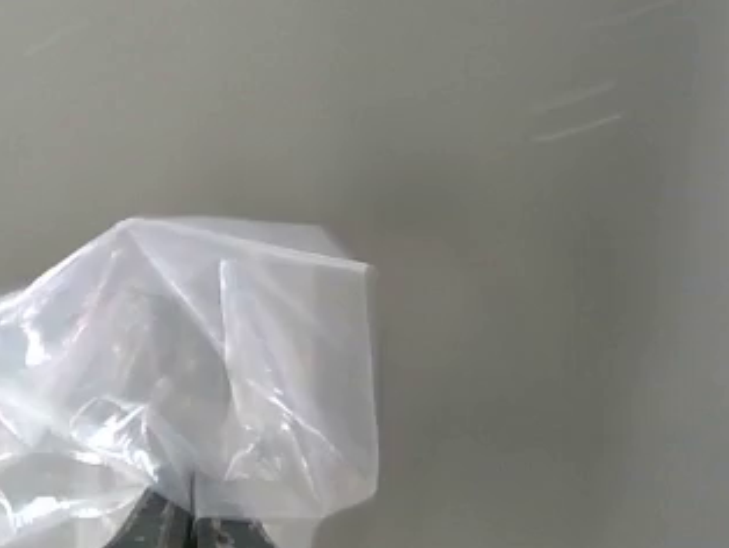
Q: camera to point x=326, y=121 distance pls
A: roughly 17 cm
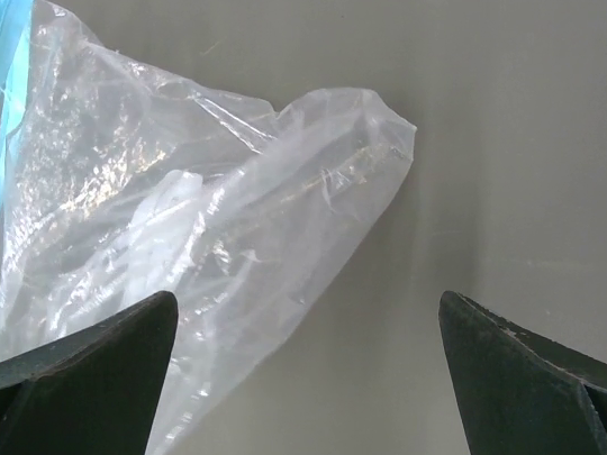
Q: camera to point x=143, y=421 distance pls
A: roughly 12 cm
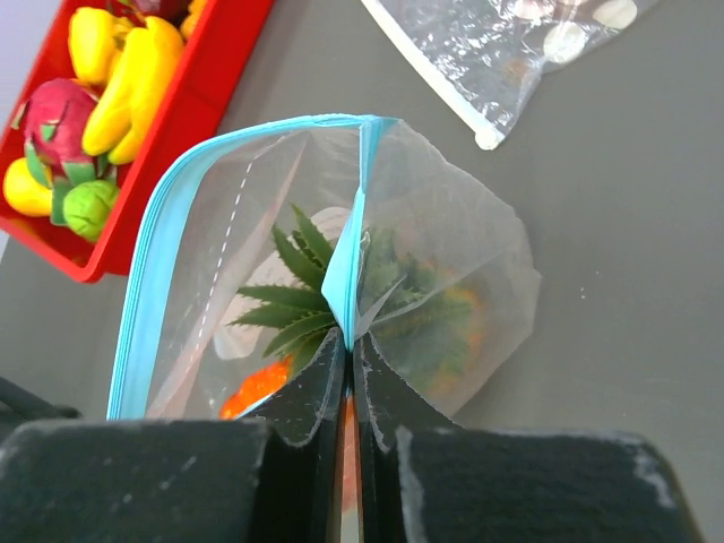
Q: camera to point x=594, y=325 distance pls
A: roughly 29 cm
